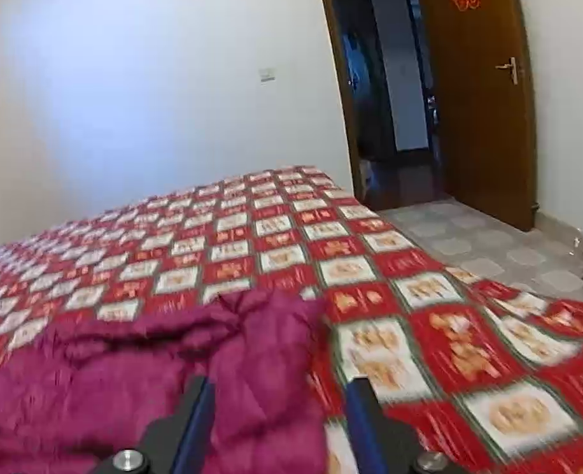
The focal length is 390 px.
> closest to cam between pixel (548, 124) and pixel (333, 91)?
pixel (548, 124)
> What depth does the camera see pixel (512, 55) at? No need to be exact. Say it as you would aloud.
five feet
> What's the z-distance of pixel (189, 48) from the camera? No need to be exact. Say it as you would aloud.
six feet
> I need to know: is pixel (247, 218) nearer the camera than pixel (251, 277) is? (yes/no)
no
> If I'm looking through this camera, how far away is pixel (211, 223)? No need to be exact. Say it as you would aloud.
three feet
